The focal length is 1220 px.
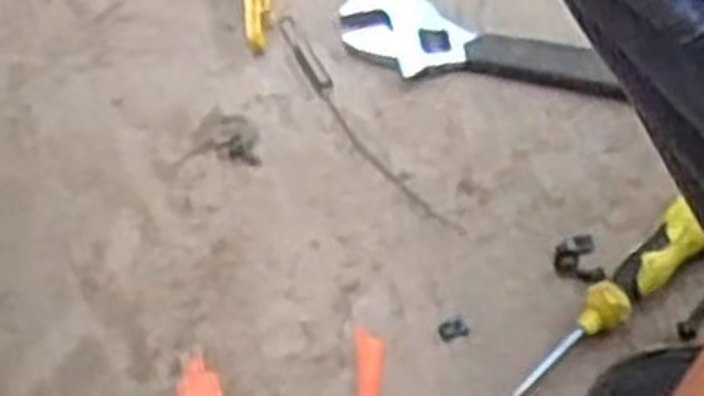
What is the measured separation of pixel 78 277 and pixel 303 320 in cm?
14.4

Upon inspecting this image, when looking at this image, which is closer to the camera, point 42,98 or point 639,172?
point 639,172

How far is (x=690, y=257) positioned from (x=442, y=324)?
15.0cm

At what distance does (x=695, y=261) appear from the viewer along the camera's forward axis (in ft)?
2.360

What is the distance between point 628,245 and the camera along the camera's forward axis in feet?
2.405

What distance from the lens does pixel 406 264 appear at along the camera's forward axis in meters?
0.746

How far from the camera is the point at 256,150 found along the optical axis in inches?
31.67

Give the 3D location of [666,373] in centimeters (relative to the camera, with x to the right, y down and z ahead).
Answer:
(16.7, 9.3, 65.2)

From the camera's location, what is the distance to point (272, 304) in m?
0.745

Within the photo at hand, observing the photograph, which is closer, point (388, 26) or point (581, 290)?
point (581, 290)

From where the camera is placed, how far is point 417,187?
0.781 metres

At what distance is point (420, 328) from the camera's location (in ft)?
2.363

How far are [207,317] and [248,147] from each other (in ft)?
0.407

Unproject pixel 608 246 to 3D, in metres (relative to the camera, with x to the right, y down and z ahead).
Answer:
(0.155, 0.029, 0.737)

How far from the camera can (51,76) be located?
0.860 metres

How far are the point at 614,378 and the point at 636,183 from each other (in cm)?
15.5

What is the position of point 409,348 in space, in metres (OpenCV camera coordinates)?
(0.034, 0.087, 0.715)

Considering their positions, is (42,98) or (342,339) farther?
(42,98)

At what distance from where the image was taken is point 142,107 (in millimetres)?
838

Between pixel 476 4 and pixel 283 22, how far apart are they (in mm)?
137

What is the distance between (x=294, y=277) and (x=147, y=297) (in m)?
0.090
